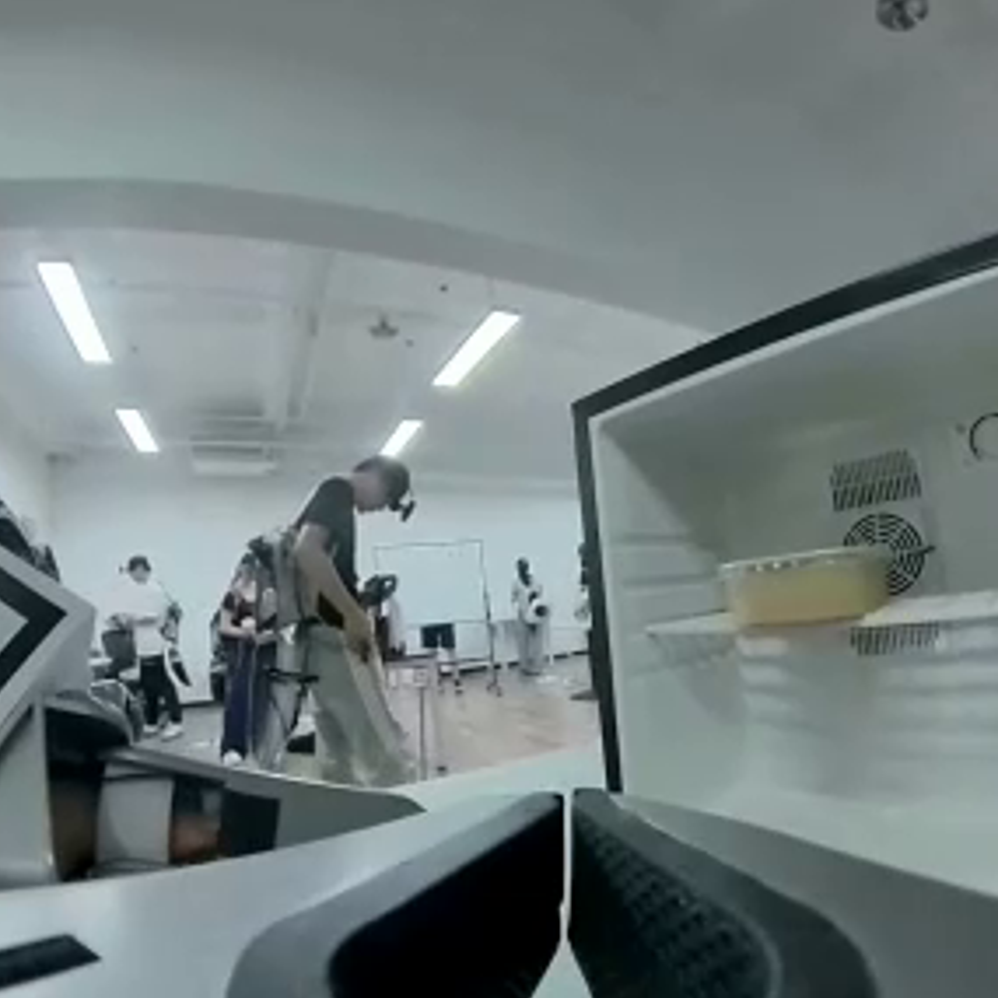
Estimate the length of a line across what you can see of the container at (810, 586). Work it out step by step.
Actual size ~ 11.8 cm
Edges: (726, 600), (889, 578)
Size in pixels = sqrt((889 - 726)**2 + (600 - 578)**2) = 164 px
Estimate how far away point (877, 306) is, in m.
0.291
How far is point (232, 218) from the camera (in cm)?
116.4
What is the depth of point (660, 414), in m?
0.440
